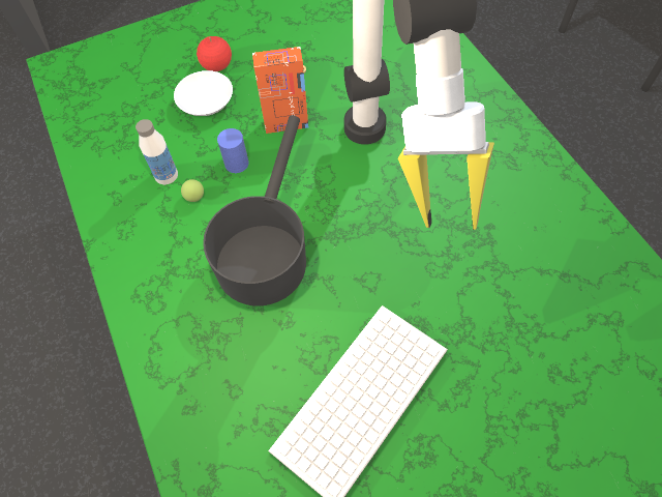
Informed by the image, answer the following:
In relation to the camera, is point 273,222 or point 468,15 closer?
point 468,15

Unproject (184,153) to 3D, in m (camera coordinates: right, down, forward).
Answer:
(-0.299, -0.193, 1.188)

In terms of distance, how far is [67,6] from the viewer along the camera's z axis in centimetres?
237.1

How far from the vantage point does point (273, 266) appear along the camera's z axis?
1052 mm

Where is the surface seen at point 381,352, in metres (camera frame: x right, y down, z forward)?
(0.082, 0.170, 0.955)

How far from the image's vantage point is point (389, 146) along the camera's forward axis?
118.3cm

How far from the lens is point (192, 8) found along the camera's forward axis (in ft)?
4.609

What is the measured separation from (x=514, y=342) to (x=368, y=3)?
596mm

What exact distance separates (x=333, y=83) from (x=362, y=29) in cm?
31.2

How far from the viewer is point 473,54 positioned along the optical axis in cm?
130.3

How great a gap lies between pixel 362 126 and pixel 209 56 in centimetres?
37.3

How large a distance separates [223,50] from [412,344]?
2.446 feet

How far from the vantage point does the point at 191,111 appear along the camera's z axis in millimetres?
1233

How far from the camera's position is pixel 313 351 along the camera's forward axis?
0.976 meters

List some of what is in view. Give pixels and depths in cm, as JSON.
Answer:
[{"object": "keyboard", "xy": [358, 404], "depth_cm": 91.5}, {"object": "cylinder", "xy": [233, 150], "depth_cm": 110.0}, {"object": "ball", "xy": [192, 191], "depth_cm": 109.6}, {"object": "bowl", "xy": [203, 93], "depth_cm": 126.3}]

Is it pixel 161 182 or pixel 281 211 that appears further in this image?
pixel 161 182

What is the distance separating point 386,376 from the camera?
36.82 inches

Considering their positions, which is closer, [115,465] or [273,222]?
[273,222]
